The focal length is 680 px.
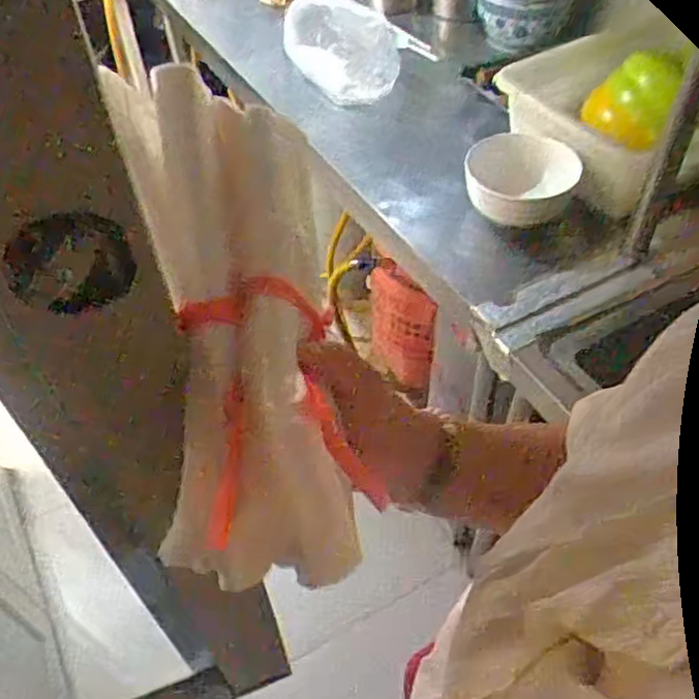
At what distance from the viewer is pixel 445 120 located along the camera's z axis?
49.71 inches

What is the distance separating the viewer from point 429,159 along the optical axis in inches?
50.64

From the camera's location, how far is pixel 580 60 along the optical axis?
1176 mm

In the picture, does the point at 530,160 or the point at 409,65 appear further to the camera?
the point at 409,65

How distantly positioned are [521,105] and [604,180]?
266mm

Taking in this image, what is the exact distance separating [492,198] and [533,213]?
2.57 inches

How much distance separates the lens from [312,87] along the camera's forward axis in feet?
4.483

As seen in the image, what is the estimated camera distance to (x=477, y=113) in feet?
4.234

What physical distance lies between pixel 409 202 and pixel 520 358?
361 millimetres

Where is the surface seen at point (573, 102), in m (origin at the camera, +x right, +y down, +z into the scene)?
(0.401, -0.441, 1.224)

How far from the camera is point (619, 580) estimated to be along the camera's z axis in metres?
0.247

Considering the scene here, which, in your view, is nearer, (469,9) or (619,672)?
(619,672)

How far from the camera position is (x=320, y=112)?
133.9 cm

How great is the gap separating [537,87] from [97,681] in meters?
1.371

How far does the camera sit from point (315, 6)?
1.524 metres

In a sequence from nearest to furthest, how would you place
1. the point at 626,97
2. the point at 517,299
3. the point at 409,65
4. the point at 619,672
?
the point at 619,672
the point at 517,299
the point at 626,97
the point at 409,65

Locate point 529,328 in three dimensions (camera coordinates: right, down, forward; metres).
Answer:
(0.245, -0.029, 0.930)

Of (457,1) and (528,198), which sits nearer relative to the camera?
(528,198)

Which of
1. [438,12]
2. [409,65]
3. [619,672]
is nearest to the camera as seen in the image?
[619,672]

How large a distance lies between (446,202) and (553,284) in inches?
9.87

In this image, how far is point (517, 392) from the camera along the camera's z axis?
3.098 ft

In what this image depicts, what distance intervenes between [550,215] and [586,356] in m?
0.229

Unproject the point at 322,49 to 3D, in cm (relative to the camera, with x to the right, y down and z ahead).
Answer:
(-5.9, -64.4, 146.7)
